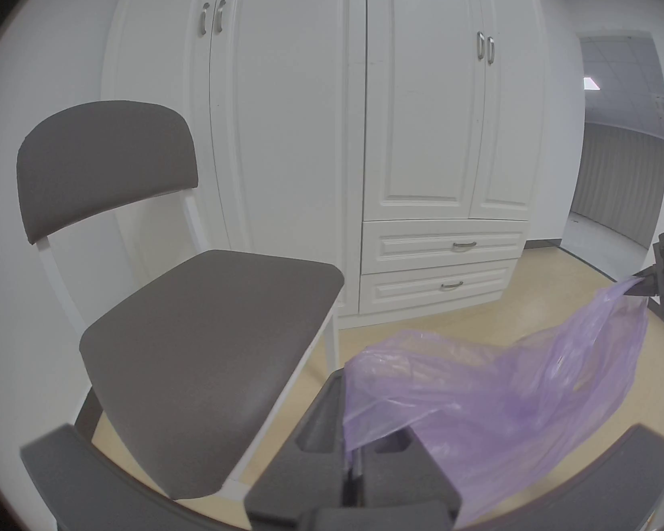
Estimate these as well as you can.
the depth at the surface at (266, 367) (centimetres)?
About 19.8 centimetres

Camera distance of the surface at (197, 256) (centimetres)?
About 44.3 centimetres

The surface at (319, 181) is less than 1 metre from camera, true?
Yes

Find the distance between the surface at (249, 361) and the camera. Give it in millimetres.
About 204 millimetres

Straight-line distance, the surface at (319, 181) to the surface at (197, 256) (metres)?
About 0.359 metres

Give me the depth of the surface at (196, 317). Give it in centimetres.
About 26.2 centimetres

